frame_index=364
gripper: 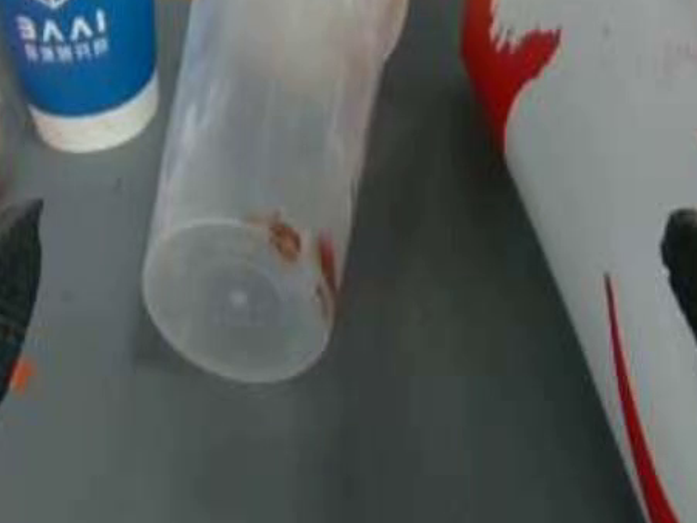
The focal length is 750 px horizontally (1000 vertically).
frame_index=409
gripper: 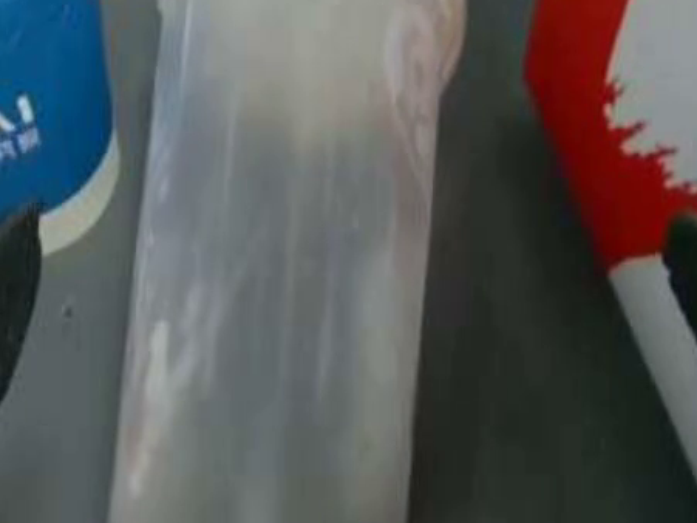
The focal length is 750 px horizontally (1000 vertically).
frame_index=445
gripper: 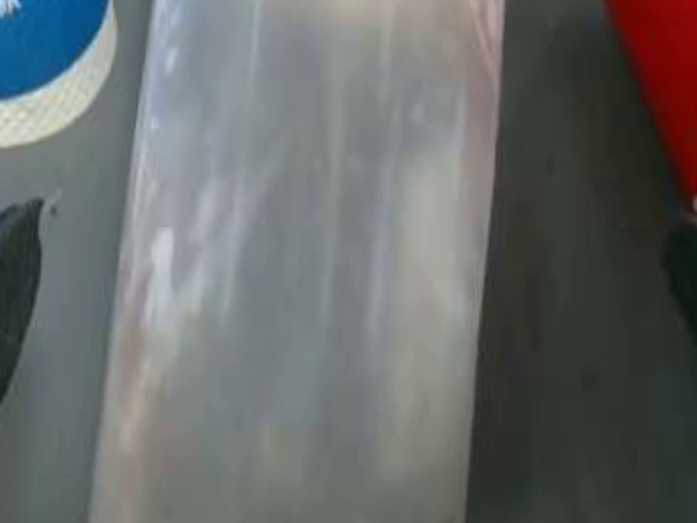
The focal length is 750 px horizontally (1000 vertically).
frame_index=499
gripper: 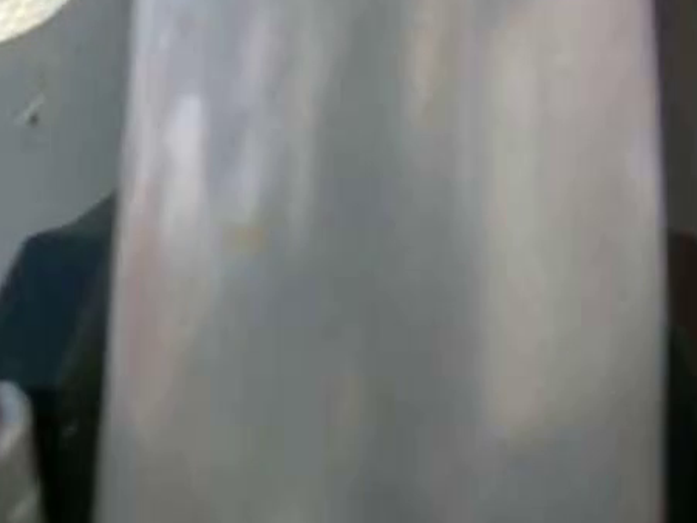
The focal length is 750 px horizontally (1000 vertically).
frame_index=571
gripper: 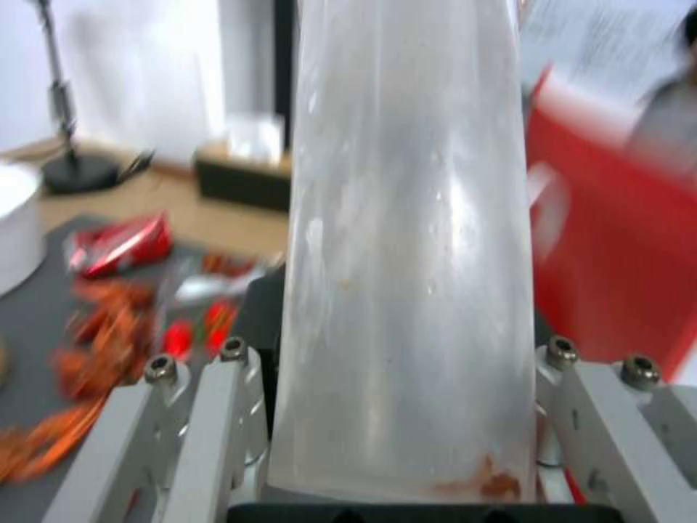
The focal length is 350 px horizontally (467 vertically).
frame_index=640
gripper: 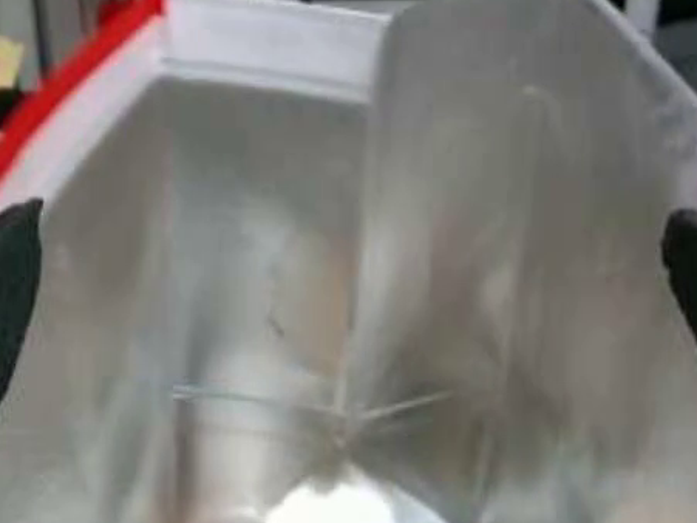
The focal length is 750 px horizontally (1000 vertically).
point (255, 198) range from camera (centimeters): 35.3
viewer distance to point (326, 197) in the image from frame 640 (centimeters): 35.5
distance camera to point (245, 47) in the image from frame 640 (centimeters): 32.2
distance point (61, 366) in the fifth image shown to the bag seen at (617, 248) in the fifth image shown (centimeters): 49.7
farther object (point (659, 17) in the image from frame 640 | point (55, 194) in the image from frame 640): point (659, 17) in the image from frame 640
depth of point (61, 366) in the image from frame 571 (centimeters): 37.0
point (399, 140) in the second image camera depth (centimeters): 16.8
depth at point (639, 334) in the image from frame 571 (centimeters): 18.5
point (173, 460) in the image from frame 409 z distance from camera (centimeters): 13.4
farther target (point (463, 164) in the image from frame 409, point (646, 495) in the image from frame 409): point (463, 164) in the image from frame 409
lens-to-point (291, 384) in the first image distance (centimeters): 28.7
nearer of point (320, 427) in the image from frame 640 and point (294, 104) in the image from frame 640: point (294, 104) in the image from frame 640
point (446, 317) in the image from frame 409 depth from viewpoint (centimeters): 21.5
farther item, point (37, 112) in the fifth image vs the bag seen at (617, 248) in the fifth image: point (37, 112) in the fifth image
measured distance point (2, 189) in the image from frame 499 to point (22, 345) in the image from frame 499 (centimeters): 6.2
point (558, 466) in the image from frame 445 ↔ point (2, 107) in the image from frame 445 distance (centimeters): 14.6
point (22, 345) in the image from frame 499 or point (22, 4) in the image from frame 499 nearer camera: point (22, 345) in the image from frame 499
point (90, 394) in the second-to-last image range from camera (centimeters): 34.9
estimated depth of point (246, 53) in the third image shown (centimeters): 12.0
